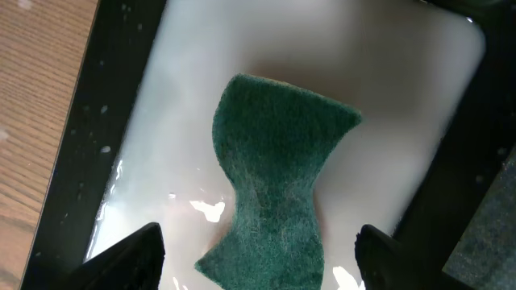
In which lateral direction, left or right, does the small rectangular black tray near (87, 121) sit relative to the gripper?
left

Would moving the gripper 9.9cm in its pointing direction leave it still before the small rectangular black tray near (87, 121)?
no

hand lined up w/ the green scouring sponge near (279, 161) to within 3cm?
yes

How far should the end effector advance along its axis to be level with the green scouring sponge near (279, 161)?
1.3in

